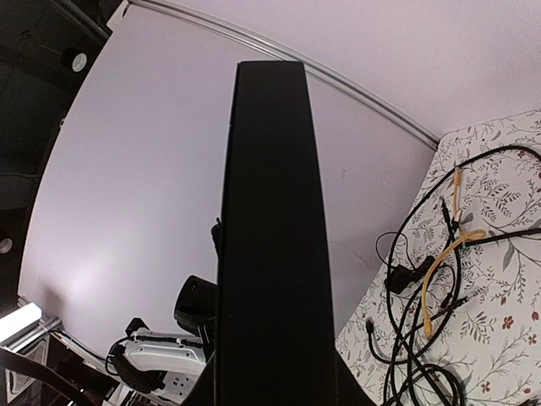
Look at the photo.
(1) closest to cam between point 374,150 and point 259,396?
A: point 259,396
B: point 374,150
Solution: A
(2) Roughly how much farther back than point 407,56 is point 88,293?
A: 25.8 cm
B: 112.2 cm
C: 233.9 cm
D: 53.9 cm
Solution: A
(3) what is distance of point 489,196 to the camera
A: 37.5 cm
B: 18.4 cm
C: 9.1 cm
Solution: A
(4) Estimate the real-world distance between point 88,293 and point 407,56.
A: 140.8 cm
B: 67.0 cm
C: 97.1 cm
D: 46.2 cm
Solution: C
(5) I need to know: is point 343,181 nearer the camera than point 443,296 is?
A: No
B: Yes
Solution: A
(6) Between point 259,396 and point 343,181, what's the distance?
A: 66.0 cm
B: 10.2 cm
C: 19.1 cm
D: 35.5 cm
Solution: A
